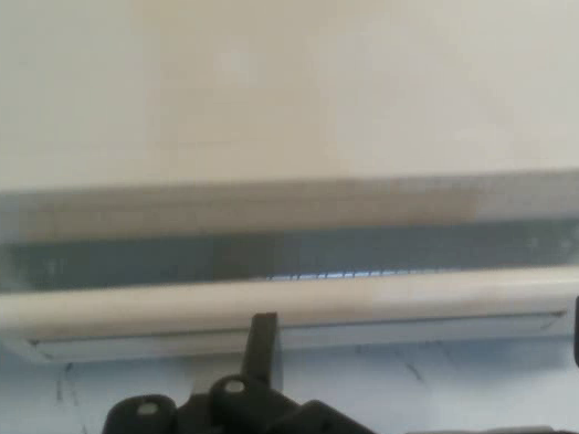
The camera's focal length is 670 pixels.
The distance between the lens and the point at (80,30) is three hundred twenty-eight millimetres.
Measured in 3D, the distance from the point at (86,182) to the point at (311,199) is one hundred one millimetres.
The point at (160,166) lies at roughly three hundred one millimetres from the camera.
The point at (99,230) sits three hundred twenty-five millimetres from the camera.
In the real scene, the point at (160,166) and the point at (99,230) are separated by fifty-one millimetres, point to point.
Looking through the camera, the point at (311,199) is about three hundred eleven millimetres away.
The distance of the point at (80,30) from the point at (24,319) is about one hundred forty millimetres.
